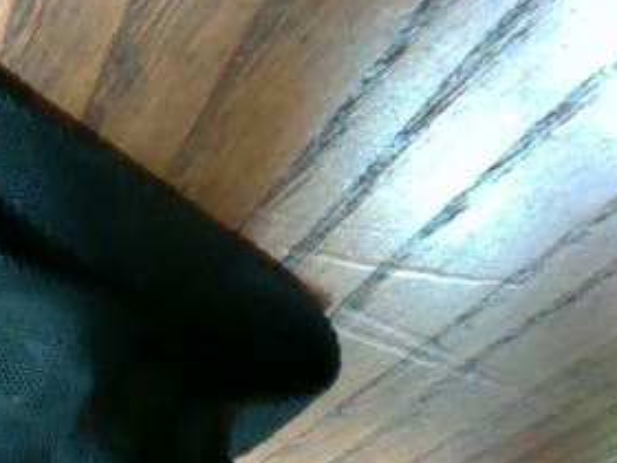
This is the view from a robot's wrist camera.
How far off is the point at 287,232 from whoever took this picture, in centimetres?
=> 8.8
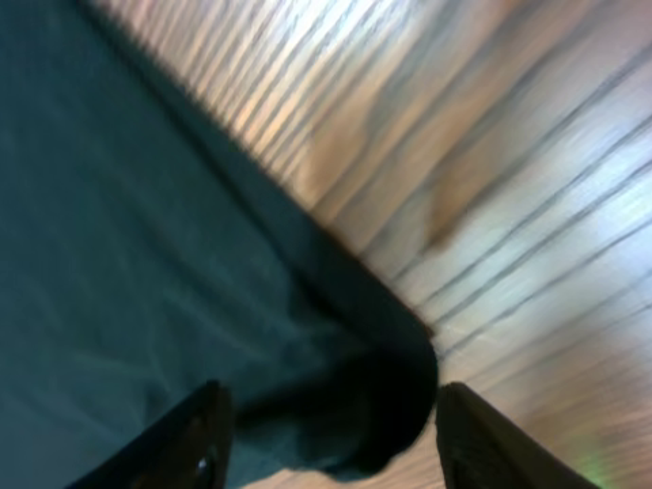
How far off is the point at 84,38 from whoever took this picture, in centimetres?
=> 10.2
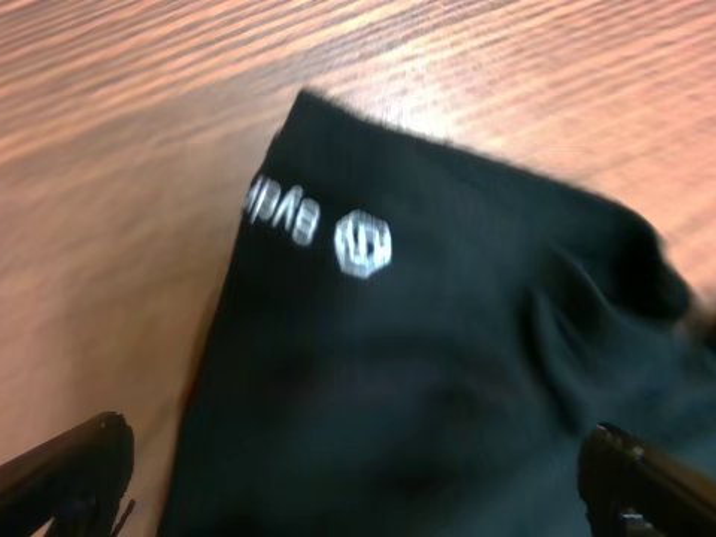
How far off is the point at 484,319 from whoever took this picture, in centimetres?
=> 16.3
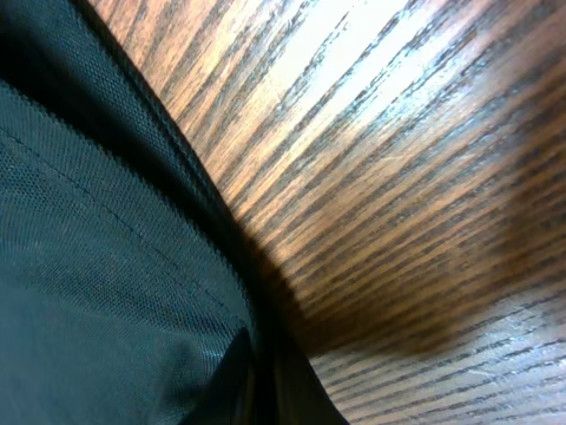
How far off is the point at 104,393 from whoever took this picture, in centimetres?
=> 15.8
